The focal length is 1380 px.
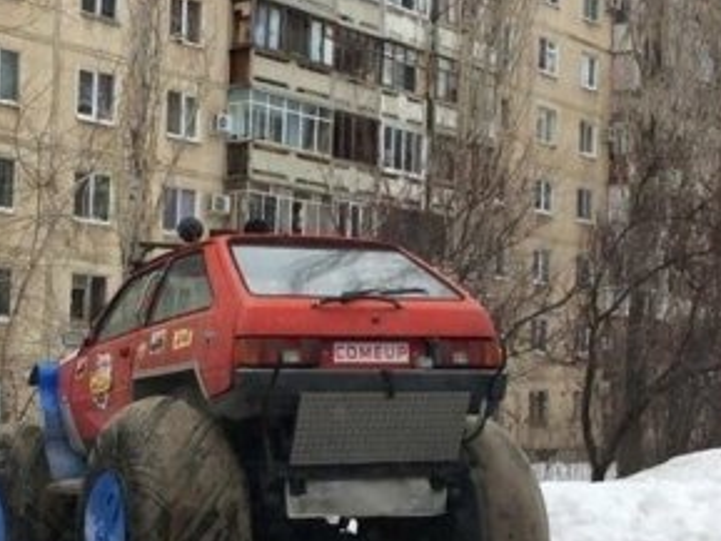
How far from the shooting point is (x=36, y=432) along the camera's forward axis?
834 centimetres

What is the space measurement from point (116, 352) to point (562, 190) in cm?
4262

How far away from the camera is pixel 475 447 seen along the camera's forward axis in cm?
713

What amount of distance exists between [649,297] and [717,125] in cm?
481

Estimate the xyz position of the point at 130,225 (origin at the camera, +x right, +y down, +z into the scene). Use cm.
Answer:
(-429, -84, 2558)

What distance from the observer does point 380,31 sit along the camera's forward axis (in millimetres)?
40552

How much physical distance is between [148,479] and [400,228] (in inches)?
527

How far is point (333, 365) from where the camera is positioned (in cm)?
632

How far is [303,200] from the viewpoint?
37.3 meters

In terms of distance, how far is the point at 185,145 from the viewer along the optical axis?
3489 cm

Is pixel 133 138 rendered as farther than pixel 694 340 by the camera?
Yes

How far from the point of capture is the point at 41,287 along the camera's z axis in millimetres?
31621

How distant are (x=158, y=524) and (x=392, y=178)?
16.6m

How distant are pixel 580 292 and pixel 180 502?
553 inches

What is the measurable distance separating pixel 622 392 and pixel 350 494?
13.8 m

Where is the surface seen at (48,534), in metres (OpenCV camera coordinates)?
(-1.84, 1.56, 7.97)

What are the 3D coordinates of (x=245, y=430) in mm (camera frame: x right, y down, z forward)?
(-567, 788, 6755)

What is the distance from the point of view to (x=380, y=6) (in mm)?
40741

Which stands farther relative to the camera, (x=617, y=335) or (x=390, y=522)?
(x=617, y=335)

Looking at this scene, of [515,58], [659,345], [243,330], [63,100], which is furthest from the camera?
[63,100]

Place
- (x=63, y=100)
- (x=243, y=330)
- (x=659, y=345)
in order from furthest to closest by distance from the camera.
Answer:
(x=63, y=100)
(x=659, y=345)
(x=243, y=330)

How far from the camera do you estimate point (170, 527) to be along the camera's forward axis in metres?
6.06
